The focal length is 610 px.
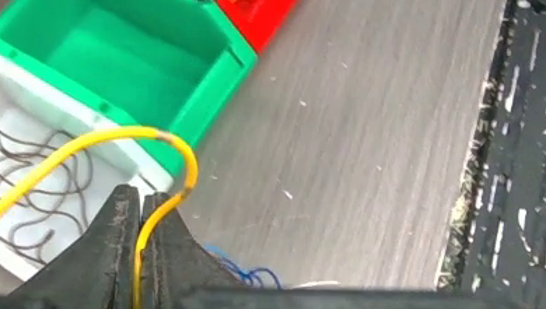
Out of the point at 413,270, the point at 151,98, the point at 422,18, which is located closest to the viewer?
the point at 413,270

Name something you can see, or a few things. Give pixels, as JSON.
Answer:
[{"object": "yellow cable", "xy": [48, 162]}]

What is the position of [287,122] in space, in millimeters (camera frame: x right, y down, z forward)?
(9, -26, 498)

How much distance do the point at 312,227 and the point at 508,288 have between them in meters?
0.134

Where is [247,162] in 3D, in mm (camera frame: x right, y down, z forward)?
(-22, 6, 483)

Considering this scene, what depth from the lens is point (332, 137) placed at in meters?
0.493

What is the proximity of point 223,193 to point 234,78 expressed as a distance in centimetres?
9.0

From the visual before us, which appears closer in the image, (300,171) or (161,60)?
(300,171)

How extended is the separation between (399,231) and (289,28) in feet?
0.630

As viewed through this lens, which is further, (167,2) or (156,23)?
(156,23)

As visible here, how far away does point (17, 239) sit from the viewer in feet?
1.452

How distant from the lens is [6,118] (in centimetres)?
48.0

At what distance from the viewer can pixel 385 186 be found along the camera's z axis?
0.480 m

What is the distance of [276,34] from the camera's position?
20.86 inches

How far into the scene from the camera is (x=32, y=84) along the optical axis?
417 millimetres

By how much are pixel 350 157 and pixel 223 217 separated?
0.356ft

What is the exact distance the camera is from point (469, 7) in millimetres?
545

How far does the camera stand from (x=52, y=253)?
440 mm
